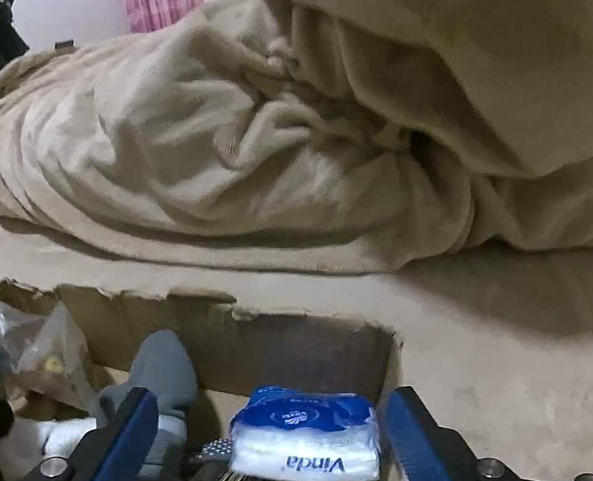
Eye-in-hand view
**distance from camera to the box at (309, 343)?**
~17.2 centimetres

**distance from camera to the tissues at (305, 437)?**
~12.1 centimetres

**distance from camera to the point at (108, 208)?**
~32.8 centimetres

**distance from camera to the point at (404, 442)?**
~9.3 centimetres

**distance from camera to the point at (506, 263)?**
~28.6 centimetres

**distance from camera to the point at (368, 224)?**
~29.3 centimetres

